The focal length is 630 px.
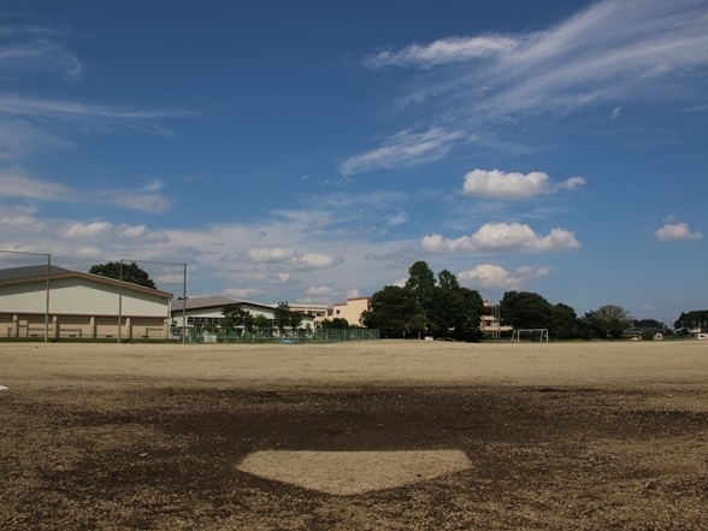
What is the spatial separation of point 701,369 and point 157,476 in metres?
21.9

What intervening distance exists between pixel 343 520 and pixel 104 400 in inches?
339

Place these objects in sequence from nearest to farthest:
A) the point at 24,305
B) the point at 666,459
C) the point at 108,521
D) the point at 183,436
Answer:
1. the point at 108,521
2. the point at 666,459
3. the point at 183,436
4. the point at 24,305

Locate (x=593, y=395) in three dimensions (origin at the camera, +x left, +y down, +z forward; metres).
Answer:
(-5.13, 2.80, 13.43)

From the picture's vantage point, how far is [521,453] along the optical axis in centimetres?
742

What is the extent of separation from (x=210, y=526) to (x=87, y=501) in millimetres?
1386

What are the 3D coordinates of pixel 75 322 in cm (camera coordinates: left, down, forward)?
(3433, 699, 7726)

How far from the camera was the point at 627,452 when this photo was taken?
7.47 metres

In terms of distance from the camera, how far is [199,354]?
3491cm

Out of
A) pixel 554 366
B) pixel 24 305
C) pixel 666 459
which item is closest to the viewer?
pixel 666 459

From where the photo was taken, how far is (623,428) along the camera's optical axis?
9.16m

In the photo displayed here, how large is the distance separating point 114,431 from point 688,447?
7.56m

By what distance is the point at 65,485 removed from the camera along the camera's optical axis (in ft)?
19.7

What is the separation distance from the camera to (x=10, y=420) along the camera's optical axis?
9.49 meters

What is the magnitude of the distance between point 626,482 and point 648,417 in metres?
4.69

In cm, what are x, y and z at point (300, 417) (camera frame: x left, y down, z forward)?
(88, 250, 1032)

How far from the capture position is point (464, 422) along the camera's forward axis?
387 inches

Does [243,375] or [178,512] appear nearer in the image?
[178,512]

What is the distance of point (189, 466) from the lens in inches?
269

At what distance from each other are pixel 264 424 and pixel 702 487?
5.95 meters

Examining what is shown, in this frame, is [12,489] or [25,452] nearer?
[12,489]

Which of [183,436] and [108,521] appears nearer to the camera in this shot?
[108,521]

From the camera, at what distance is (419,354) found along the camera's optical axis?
123 feet
